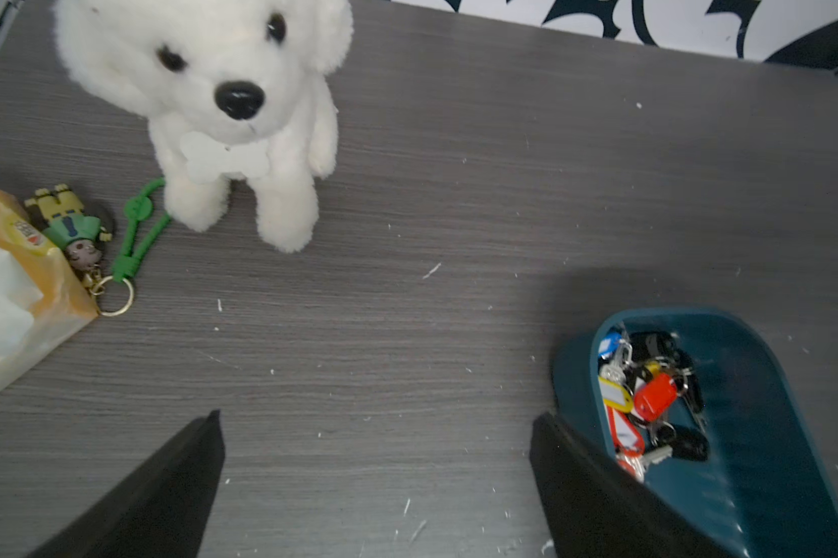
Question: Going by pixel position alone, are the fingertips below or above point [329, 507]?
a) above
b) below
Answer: a

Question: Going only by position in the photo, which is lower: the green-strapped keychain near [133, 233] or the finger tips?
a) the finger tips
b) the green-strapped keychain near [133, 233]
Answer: a

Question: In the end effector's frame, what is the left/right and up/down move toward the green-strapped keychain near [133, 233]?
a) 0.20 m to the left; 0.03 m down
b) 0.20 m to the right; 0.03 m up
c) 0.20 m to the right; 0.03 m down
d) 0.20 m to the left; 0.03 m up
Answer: a

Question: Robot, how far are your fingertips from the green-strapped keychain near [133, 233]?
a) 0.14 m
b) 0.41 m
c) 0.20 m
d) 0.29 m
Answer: d

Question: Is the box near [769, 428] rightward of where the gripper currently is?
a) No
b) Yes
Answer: b

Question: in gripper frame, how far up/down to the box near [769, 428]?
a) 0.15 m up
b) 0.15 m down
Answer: b

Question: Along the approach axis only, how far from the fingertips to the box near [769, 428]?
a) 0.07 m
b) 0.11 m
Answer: b

